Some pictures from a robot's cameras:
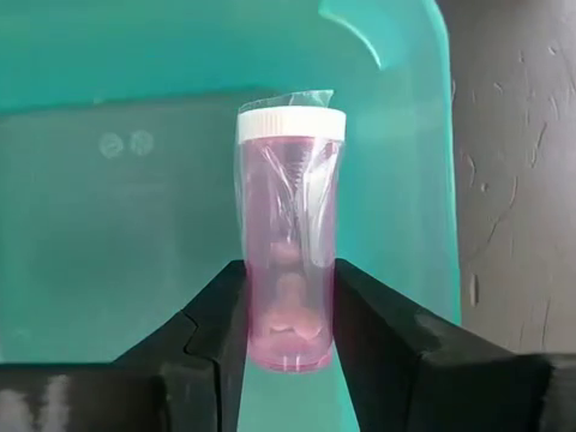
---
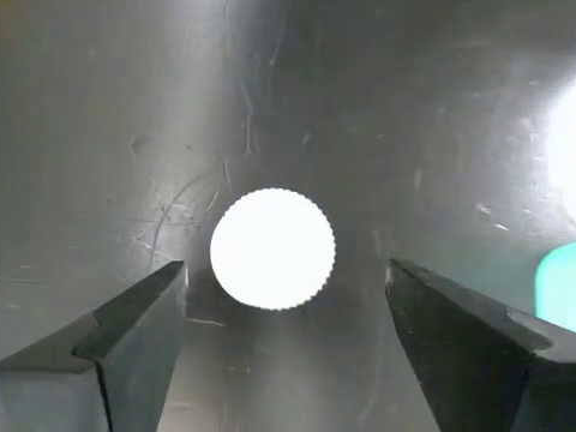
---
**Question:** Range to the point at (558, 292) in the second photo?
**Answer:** 0.178 m

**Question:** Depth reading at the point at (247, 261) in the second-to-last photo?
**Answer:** 0.098 m

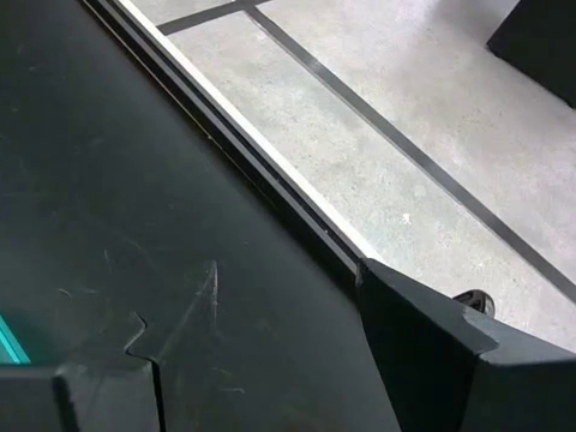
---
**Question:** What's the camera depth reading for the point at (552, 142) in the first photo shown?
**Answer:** 0.153 m

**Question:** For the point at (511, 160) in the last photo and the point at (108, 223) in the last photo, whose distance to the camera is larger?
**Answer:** the point at (511, 160) in the last photo

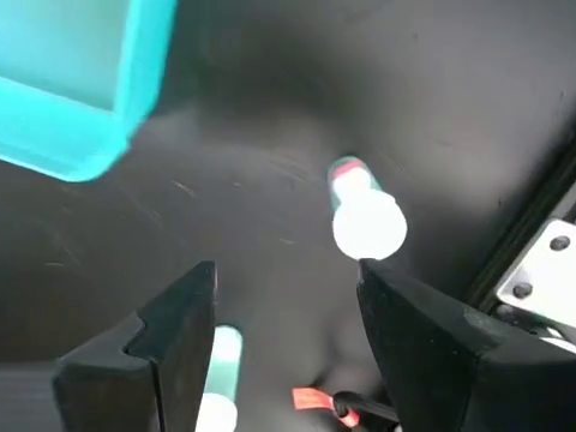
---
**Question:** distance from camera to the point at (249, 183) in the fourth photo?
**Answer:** 0.210 m

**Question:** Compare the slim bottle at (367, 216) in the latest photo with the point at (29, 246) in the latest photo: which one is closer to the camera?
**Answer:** the slim bottle at (367, 216) in the latest photo

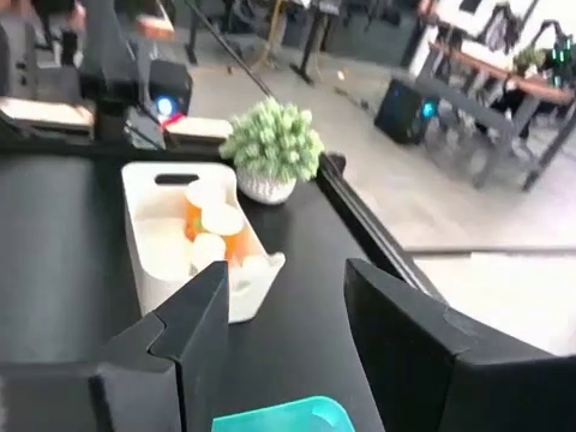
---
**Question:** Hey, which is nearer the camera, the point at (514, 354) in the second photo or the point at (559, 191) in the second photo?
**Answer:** the point at (514, 354) in the second photo

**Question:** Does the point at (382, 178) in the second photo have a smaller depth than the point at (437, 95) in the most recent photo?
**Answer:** yes

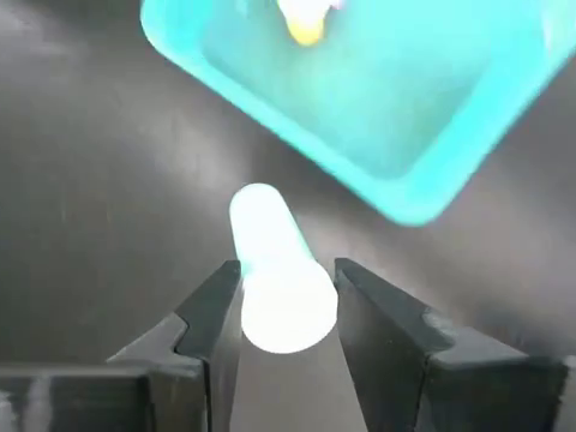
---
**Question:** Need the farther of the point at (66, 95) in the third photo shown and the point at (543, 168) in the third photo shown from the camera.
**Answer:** the point at (543, 168) in the third photo shown

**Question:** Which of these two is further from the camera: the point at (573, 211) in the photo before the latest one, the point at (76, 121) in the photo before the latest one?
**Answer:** the point at (573, 211) in the photo before the latest one

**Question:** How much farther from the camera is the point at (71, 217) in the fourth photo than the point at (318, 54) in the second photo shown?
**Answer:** 0.047 m

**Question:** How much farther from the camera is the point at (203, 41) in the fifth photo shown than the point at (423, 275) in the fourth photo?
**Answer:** 4.188 m

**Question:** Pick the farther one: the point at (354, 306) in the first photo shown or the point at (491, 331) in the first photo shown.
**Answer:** the point at (491, 331) in the first photo shown

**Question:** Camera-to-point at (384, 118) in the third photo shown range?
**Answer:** 1.669 m

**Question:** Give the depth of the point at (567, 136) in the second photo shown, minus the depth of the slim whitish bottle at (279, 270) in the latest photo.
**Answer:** 0.102 m

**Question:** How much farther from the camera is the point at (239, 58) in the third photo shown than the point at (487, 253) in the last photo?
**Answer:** 1.367 m

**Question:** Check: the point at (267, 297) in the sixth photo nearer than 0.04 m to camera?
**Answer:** no

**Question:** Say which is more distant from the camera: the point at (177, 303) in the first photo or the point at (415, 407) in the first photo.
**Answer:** the point at (177, 303) in the first photo

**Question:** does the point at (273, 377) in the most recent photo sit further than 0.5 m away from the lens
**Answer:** no

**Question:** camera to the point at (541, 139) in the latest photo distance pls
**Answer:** 0.256 m

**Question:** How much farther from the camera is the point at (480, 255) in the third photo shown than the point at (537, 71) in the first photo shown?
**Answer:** 1.285 m

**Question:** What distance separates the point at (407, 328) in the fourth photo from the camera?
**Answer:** 0.082 m

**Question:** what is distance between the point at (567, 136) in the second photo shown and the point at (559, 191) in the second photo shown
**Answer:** 0.028 m

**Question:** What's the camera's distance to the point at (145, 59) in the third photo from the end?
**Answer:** 0.146 m

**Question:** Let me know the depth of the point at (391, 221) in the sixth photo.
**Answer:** 0.271 m

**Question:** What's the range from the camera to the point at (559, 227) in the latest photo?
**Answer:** 0.262 m

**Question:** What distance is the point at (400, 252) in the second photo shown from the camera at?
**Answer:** 0.170 m

